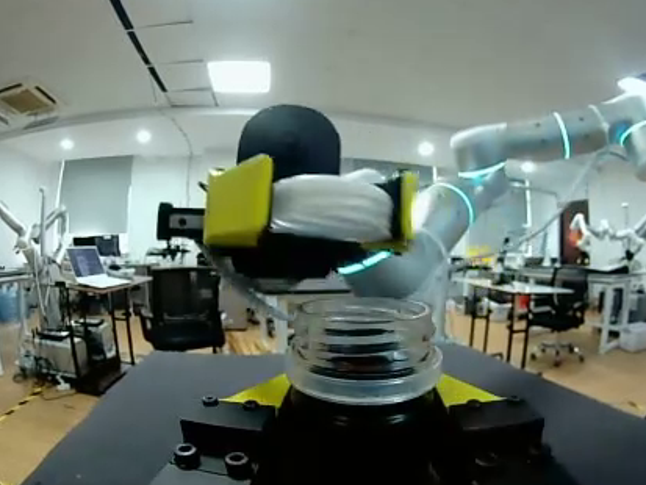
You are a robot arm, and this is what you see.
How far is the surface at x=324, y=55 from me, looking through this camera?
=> 2.216 m.
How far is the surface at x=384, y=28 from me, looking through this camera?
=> 1.863 m.
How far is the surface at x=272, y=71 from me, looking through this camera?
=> 2.434 m.
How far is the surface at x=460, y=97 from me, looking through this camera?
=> 2.760 m.
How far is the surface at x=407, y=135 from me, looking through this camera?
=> 3.578 m.
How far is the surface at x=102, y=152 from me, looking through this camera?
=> 3.622 m.
